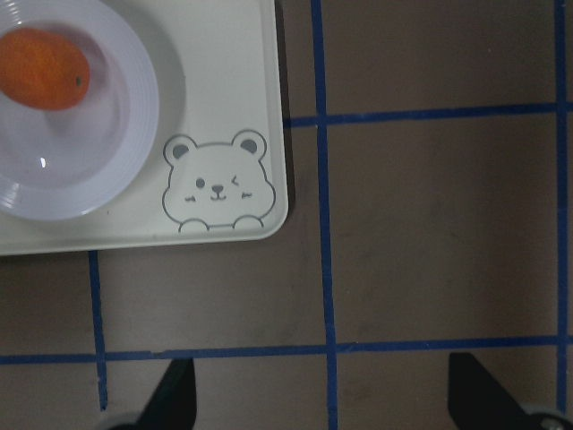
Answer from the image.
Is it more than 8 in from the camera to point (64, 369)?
Yes.
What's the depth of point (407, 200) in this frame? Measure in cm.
Around 42.5 cm.
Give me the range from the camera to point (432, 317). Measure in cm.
It's about 43.3 cm away.
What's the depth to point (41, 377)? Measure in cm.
44.0 cm or so.
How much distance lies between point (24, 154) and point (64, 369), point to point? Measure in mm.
My estimate is 231 mm.
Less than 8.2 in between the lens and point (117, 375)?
No.
